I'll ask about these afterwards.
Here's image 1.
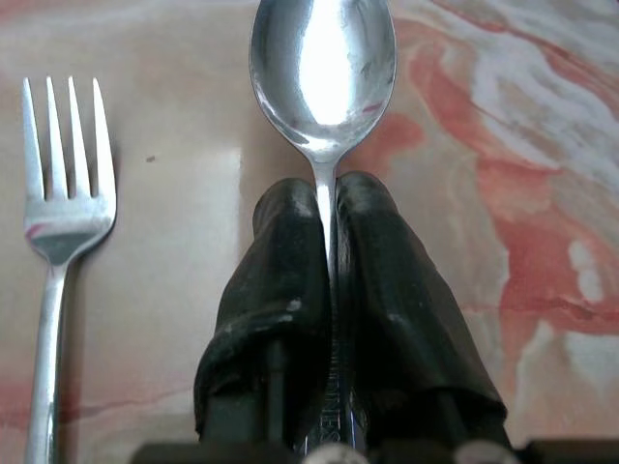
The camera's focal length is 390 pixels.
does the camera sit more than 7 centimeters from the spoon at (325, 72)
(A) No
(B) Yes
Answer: B
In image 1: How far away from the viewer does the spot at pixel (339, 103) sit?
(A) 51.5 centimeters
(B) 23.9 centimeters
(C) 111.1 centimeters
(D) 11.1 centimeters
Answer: D
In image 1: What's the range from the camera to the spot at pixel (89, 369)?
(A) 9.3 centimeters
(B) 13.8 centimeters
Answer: A
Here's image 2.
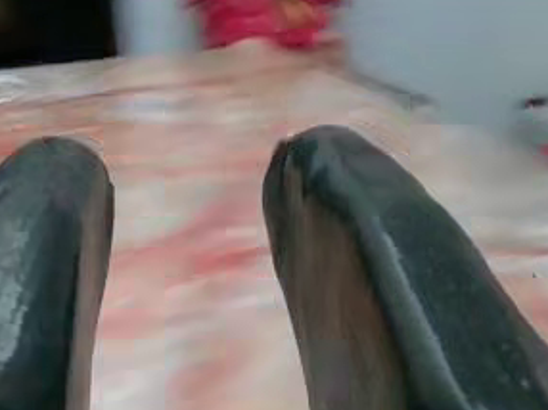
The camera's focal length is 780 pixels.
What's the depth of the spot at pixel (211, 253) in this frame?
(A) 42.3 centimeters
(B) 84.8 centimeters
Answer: A
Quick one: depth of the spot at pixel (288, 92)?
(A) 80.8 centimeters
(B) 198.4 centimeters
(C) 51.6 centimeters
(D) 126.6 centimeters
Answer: A
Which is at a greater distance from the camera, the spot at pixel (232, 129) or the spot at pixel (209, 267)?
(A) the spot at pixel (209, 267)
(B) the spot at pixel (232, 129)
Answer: B
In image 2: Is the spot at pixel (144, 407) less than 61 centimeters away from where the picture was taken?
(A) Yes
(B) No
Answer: A
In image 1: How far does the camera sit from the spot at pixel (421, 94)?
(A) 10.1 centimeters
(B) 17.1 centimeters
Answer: B
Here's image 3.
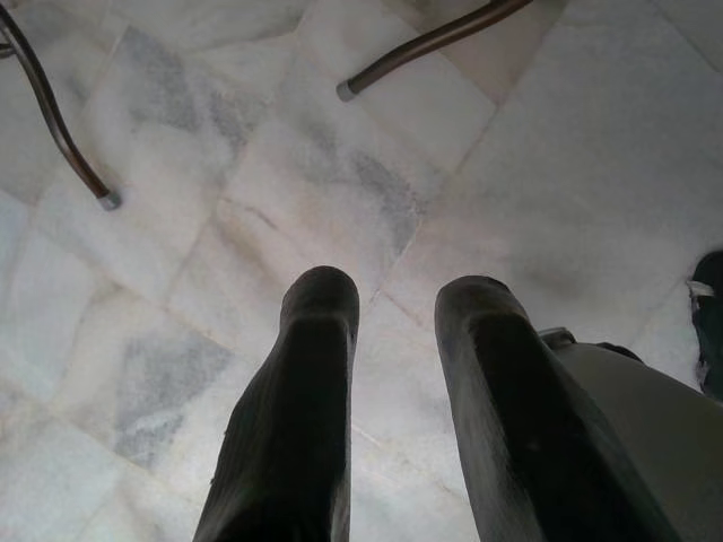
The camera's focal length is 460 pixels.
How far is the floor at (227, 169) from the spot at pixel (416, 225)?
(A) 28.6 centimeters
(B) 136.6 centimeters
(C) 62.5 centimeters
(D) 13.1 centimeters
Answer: A
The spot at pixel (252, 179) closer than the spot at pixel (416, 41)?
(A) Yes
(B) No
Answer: B
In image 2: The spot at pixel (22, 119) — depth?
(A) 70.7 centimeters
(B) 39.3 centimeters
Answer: A
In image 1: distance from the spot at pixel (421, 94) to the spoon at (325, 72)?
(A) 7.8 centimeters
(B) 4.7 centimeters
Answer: A
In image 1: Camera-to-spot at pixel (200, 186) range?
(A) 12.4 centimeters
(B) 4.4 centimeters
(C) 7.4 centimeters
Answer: A
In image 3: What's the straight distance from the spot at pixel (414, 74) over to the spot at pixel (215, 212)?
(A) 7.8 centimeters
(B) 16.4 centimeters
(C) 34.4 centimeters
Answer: C
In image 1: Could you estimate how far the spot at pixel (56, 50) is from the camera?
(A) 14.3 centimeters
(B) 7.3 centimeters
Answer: A
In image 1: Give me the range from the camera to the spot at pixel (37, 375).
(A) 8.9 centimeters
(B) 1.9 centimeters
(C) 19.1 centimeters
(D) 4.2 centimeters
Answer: A
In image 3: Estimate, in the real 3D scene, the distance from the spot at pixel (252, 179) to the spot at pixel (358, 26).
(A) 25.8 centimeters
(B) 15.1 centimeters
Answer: A
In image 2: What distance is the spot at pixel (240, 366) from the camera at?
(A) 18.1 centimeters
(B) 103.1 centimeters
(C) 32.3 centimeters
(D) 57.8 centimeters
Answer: C
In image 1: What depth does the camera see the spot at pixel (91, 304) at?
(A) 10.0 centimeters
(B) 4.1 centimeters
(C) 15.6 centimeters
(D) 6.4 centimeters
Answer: A
